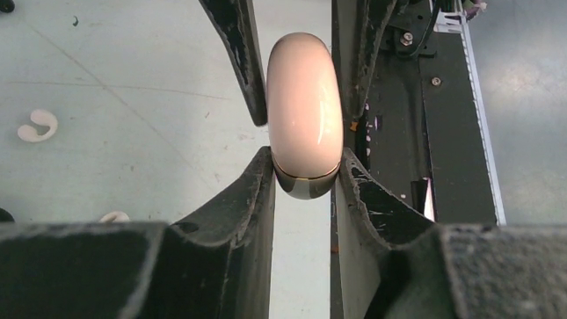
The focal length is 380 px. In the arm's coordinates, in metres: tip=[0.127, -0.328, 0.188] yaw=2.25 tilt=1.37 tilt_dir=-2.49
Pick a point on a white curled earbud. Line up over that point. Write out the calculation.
White curled earbud: at (42, 117)
Going straight down, the gripper lands at: (309, 154)
Offset right in the picture ≈ -0.195 m
Offset up in the picture ≈ 0.082 m
Picture right, in the arm's axes = (cos(yaw), sin(yaw)) = (cos(2.25), sin(2.25)) = (-0.628, 0.778)
Picture up, in the arm's axes = (-sin(yaw), cos(yaw)) = (-0.778, -0.628)
Move = offset right * picture right + offset up * picture up = -0.195 * (-0.628, 0.778) + 0.082 * (-0.778, -0.628) = (0.059, -0.203) m
Goal = tip + move = (0.127, -0.328) + (0.059, -0.203) = (0.186, -0.531) m
Distance to move = sqrt(0.059^2 + (-0.203)^2) = 0.211 m
Lined up before the move (within 0.02 m)? 0.211 >= 0.02, so no
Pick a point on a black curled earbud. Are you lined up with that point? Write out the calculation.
Black curled earbud: at (1, 2)
Going straight down, the gripper lands at: (309, 154)
Offset right in the picture ≈ -0.264 m
Offset up in the picture ≈ 0.194 m
Picture right, in the arm's axes = (cos(yaw), sin(yaw)) = (cos(2.25), sin(2.25)) = (-0.628, 0.778)
Picture up, in the arm's axes = (-sin(yaw), cos(yaw)) = (-0.778, -0.628)
Move = offset right * picture right + offset up * picture up = -0.264 * (-0.628, 0.778) + 0.194 * (-0.778, -0.628) = (0.015, -0.327) m
Goal = tip + move = (0.127, -0.328) + (0.015, -0.327) = (0.142, -0.655) m
Distance to move = sqrt(0.015^2 + (-0.327)^2) = 0.327 m
Lined up (within 0.02 m)? 0.327 >= 0.02, so no
